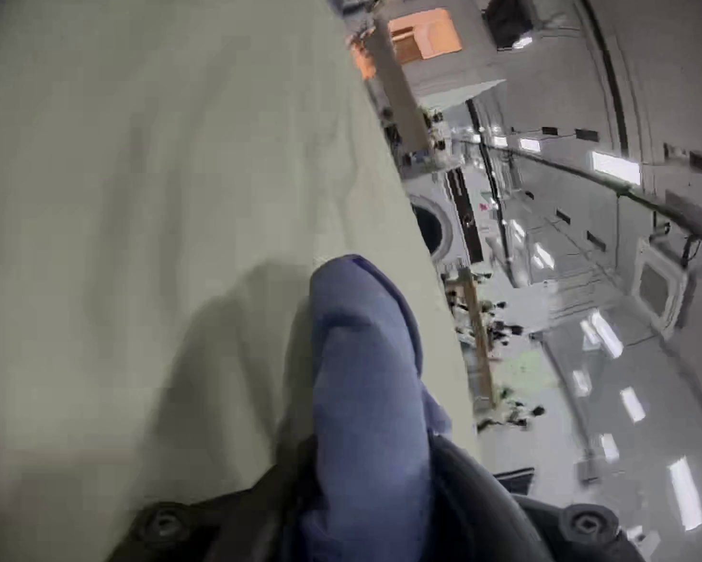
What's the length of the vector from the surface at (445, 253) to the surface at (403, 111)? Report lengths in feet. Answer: Looks like 2.7 feet.
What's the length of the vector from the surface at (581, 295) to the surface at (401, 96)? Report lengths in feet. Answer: Looks like 23.9 feet.
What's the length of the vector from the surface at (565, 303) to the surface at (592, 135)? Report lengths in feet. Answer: Looks like 14.7 feet.
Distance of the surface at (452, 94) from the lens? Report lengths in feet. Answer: It's roughly 16.8 feet from the lens.
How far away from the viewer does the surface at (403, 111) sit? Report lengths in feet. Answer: Close to 4.1 feet.
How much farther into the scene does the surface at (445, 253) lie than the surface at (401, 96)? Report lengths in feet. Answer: Roughly 1.0 feet.
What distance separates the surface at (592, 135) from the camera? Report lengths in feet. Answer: Roughly 14.0 feet.
